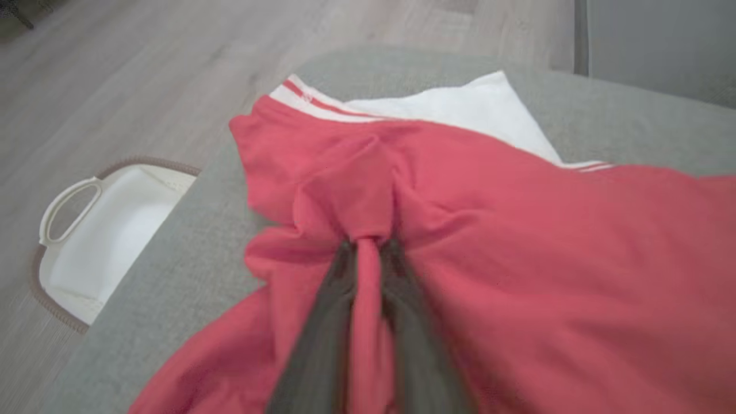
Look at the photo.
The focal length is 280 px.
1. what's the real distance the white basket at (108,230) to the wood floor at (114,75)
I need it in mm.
636 mm.
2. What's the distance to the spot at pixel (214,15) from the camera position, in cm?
85.3 cm.
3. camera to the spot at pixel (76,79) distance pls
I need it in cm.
78.0 cm.
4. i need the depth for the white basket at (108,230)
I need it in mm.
431 mm.
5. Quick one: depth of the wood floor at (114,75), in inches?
30.3 in.
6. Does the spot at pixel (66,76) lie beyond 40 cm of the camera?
Yes.
